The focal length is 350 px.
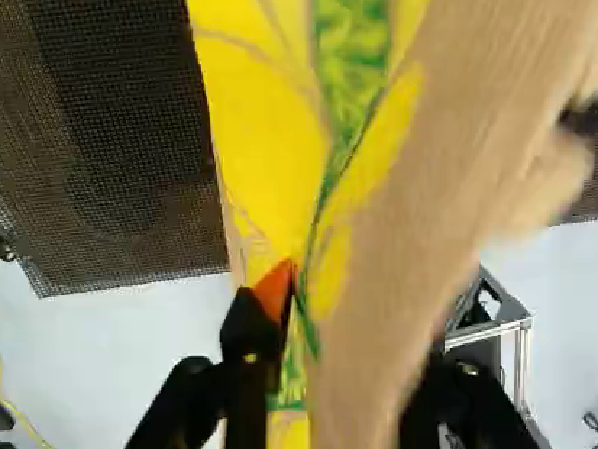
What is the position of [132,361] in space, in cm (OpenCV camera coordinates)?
(-63.3, 52.1, 138.2)

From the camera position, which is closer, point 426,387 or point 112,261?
point 426,387

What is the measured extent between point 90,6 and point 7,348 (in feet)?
4.93

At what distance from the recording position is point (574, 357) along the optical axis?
1482mm

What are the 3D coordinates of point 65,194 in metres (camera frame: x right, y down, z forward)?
(-0.240, -0.031, 0.374)

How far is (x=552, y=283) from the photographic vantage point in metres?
1.28

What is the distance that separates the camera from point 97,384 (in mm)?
1428

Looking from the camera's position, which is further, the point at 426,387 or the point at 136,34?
the point at 136,34

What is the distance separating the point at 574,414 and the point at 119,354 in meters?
2.20

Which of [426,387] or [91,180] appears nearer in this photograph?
[426,387]

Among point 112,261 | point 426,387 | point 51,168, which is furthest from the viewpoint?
point 112,261

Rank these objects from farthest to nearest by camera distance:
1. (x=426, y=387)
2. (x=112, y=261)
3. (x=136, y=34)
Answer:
1. (x=112, y=261)
2. (x=136, y=34)
3. (x=426, y=387)

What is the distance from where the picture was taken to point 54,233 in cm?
39.5

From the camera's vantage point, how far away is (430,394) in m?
0.11

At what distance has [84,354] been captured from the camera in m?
1.36

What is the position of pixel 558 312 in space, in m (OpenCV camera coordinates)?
(1.083, 0.367, 1.350)

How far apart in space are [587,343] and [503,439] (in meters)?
1.90

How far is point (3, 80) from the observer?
1.056ft

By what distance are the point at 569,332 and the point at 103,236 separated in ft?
5.85

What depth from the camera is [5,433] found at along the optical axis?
1.53 m

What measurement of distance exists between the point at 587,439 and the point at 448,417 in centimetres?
257.0

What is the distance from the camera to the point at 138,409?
1.50 m

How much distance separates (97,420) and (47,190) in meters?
1.55
